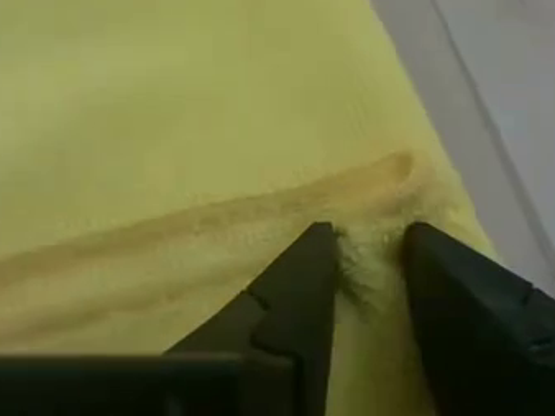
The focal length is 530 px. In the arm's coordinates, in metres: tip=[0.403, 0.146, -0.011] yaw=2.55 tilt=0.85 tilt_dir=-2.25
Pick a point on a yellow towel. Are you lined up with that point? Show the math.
Yellow towel: pixel (363, 245)
Going straight down, the gripper lands at: (368, 241)
Offset right in the picture: about -0.002 m
Offset up in the picture: about -0.001 m
Picture right, in the arm's axes = (cos(yaw), sin(yaw)) = (cos(2.55), sin(2.55)) = (-0.830, 0.558)
Picture up, in the arm's axes = (-sin(yaw), cos(yaw)) = (-0.558, -0.830)
Move = offset right * picture right + offset up * picture up = -0.002 * (-0.830, 0.558) + (-0.001) * (-0.558, -0.830) = (0.002, 0.000) m
Target = tip + move = (0.403, 0.146) + (0.002, 0.000) = (0.405, 0.146) m
Distance to move = sqrt(0.002^2 + 0.000^2) = 0.002 m
Lined up (within 0.02 m)? 0.002 < 0.02, so yes
